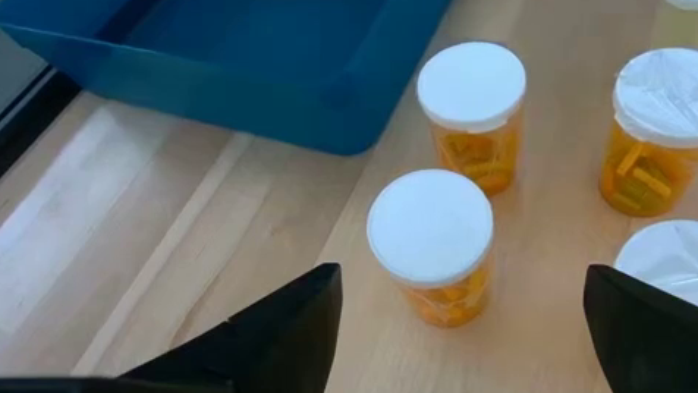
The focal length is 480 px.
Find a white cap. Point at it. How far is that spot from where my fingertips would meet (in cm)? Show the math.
Where the fingertips would meet: pixel (461, 294), depth ~ 11.0 cm
White cap: pixel (469, 81), depth ~ 20.0 cm
Forward = object depth - fingertip depth = 20.0 - 11.0 = 9.0 cm
Right of the fingertips ~ 1.2 cm
Down from the fingertips ~ -7.4 cm
Total distance = sqrt(forward**2 + right**2 + down**2) = sqrt(9.0**2 + 1.2**2 + (-7.4)**2) = 11.7 cm
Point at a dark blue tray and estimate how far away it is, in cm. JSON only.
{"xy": [252, 37], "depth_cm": 34.5}
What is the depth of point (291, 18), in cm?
35.0
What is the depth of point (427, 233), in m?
0.166
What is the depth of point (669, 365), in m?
0.073
